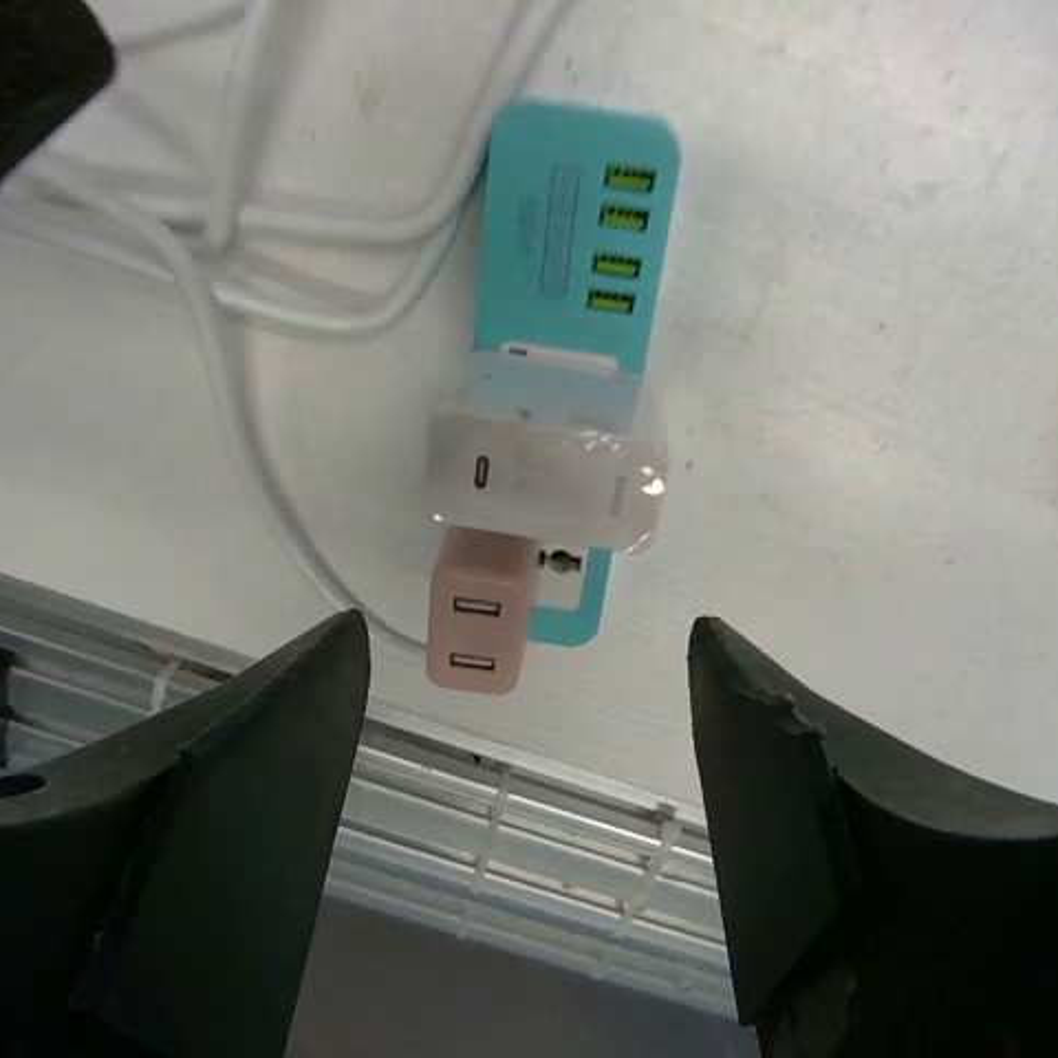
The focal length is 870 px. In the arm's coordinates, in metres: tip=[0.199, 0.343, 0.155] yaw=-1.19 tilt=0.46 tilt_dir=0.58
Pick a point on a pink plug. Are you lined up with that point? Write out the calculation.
Pink plug: at (483, 629)
Going straight down, the gripper lands at: (560, 510)
Offset right in the image ≈ -0.021 m
Offset up in the image ≈ -0.040 m
Image right, in the arm's axes = (cos(yaw), sin(yaw)) = (cos(-1.19), sin(-1.19)) = (0.372, -0.928)
Image up, in the arm's axes = (-sin(yaw), cos(yaw)) = (0.928, 0.372)
Move = offset right × image right + offset up × image up = -0.021 × (0.372, -0.928) + (-0.040) × (0.928, 0.372) = (-0.045, 0.005) m
New position = tip + move = (0.199, 0.343) + (-0.045, 0.005) = (0.154, 0.348) m
Distance to move = √((-0.045)² + 0.005²) = 0.045 m
Lined up (within 0.02 m)? 0.045 ≥ 0.02, so no
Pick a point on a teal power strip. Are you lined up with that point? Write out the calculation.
Teal power strip: at (585, 188)
Going straight down, the gripper lands at: (560, 510)
Offset right in the image ≈ 0.000 m
Offset up in the image ≈ 0.068 m
Image right, in the arm's axes = (cos(yaw), sin(yaw)) = (cos(-1.19), sin(-1.19)) = (0.372, -0.928)
Image up, in the arm's axes = (-sin(yaw), cos(yaw)) = (0.928, 0.372)
Move = offset right × image right + offset up × image up = 0.000 × (0.372, -0.928) + 0.068 × (0.928, 0.372) = (0.063, 0.025) m
New position = tip + move = (0.199, 0.343) + (0.063, 0.025) = (0.262, 0.368) m
Distance to move = √(0.063² + 0.025²) = 0.068 m
Lined up (within 0.02 m)? 0.068 ≥ 0.02, so no
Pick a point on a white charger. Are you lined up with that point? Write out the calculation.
White charger: at (543, 468)
Going straight down, the gripper lands at: (560, 510)
Offset right in the image ≈ -0.004 m
Offset up in the image ≈ 0.010 m
Image right, in the arm's axes = (cos(yaw), sin(yaw)) = (cos(-1.19), sin(-1.19)) = (0.372, -0.928)
Image up, in the arm's axes = (-sin(yaw), cos(yaw)) = (0.928, 0.372)
Move = offset right × image right + offset up × image up = -0.004 × (0.372, -0.928) + 0.010 × (0.928, 0.372) = (0.008, 0.007) m
New position = tip + move = (0.199, 0.343) + (0.008, 0.007) = (0.207, 0.350) m
Distance to move = √(0.008² + 0.007²) = 0.011 m
Lined up (within 0.02 m)? 0.011 < 0.02, so yes
